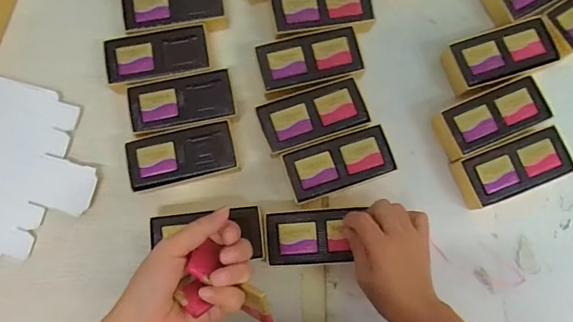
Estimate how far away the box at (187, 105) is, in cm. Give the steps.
Opposite edges: (129, 112), (232, 91)
Actual size ~ 11.7 cm
Apparent size = sqrt((232 - 129)**2 + (112 - 91)**2) = 105 px
Focal length ~ 420 px
Distance = focal length * actual size / apparent size = 420 * 11.7 / 105 = 46.8 cm
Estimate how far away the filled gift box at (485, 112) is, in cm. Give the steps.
Opposite edges: (439, 139), (542, 94)
Actual size ~ 12.6 cm
Apparent size = sqrt((542 - 439)**2 + (139 - 94)**2) = 112 px
Distance = focal length * actual size / apparent size = 420 * 12.6 / 112 = 47.2 cm
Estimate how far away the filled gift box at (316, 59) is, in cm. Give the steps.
Opposite edges: (260, 70), (358, 47)
Actual size ~ 11.5 cm
Apparent size = sqrt((358 - 260)**2 + (70 - 47)**2) = 101 px
Distance = focal length * actual size / apparent size = 420 * 11.5 / 101 = 47.8 cm
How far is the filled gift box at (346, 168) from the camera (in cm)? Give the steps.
Opposite edges: (289, 180), (389, 145)
Actual size ~ 11.5 cm
Apparent size = sqrt((389 - 289)**2 + (180 - 145)**2) = 106 px
Distance = focal length * actual size / apparent size = 420 * 11.5 / 106 = 45.6 cm
